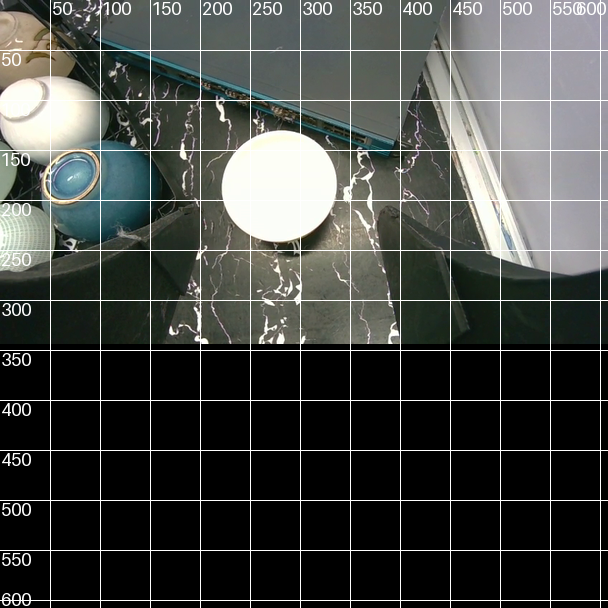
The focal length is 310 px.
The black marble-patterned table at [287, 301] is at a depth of 348mm.
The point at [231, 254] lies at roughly 369mm from the camera.
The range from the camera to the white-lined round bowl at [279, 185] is 319mm.
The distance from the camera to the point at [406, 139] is 404mm.
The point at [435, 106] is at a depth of 428mm.
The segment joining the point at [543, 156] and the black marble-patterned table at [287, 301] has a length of 325mm.
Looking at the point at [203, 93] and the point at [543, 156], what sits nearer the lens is the point at [543, 156].
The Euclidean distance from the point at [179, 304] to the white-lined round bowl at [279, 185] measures 183mm.
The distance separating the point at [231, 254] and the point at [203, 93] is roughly 233mm.
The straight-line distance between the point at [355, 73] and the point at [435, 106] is 127mm.
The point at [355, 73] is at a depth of 391mm.
